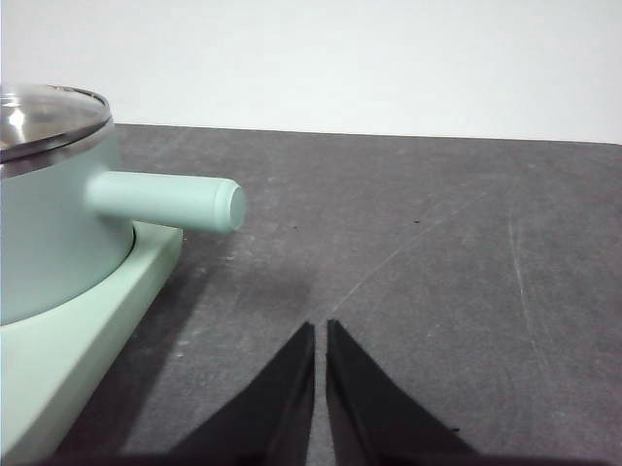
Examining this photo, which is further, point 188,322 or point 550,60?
point 550,60

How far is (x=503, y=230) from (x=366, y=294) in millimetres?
184

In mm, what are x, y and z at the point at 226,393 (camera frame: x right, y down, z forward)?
(-56, 99, 268)

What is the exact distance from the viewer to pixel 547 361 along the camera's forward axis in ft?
0.969

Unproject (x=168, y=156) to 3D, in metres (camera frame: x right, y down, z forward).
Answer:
(-0.208, -0.104, 0.610)

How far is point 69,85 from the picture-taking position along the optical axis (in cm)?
72.0

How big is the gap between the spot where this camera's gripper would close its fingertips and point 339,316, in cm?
21.2

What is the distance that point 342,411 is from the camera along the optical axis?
9.2cm

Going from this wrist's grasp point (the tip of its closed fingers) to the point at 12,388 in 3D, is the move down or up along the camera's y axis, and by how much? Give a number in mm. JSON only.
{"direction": "down", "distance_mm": 42}

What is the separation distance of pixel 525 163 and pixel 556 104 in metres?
0.134

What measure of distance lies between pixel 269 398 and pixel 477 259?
0.356 metres

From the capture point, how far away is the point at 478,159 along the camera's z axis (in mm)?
627

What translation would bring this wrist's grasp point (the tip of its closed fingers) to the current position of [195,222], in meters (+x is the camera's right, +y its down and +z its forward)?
(-0.068, -0.034, 0.115)

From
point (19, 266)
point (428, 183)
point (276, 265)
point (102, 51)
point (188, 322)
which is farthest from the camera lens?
point (102, 51)

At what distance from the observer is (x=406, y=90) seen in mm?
679

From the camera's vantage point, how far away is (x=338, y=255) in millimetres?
403

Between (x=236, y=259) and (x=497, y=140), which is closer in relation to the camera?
(x=236, y=259)

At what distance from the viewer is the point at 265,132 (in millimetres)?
718

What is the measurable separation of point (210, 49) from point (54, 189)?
517 millimetres

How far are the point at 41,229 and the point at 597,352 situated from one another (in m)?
0.354

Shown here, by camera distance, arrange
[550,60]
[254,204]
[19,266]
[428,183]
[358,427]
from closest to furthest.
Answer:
1. [358,427]
2. [19,266]
3. [254,204]
4. [428,183]
5. [550,60]

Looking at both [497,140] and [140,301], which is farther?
[497,140]

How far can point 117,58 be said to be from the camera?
691 millimetres

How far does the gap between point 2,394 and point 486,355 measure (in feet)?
0.905

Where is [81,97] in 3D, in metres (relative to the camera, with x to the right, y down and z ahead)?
(-0.157, -0.089, 0.291)

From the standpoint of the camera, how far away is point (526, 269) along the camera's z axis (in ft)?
1.277

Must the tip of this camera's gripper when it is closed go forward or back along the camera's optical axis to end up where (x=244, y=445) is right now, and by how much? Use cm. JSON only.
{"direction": "back", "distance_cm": 5.5}
